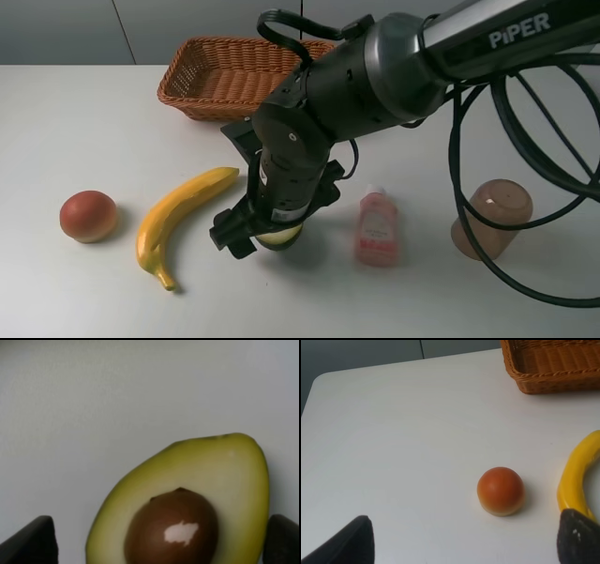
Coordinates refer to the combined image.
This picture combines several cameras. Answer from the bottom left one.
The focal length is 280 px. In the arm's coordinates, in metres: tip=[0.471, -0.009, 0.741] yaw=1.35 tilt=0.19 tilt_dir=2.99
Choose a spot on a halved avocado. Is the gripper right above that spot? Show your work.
Halved avocado: at (197, 493)
Spot straight below the gripper: (159, 525)
Error right in the image ≈ 0.015 m
Error up in the image ≈ 0.015 m
Image right, in the arm's axes = (cos(yaw), sin(yaw)) = (cos(1.35), sin(1.35)) = (0.219, 0.976)
Image up, in the arm's axes = (-sin(yaw), cos(yaw)) = (-0.976, 0.219)
Move = error right × image right + error up × image up = 0.015 × (0.219, 0.976) + 0.015 × (-0.976, 0.219) = (-0.011, 0.018) m
Target = tip + move = (0.471, -0.009) + (-0.011, 0.018) = (0.460, 0.009) m
Length of the move = √((-0.011)² + 0.018²) = 0.021 m
Lined up (within 0.02 m)? 0.021 ≥ 0.02, so no
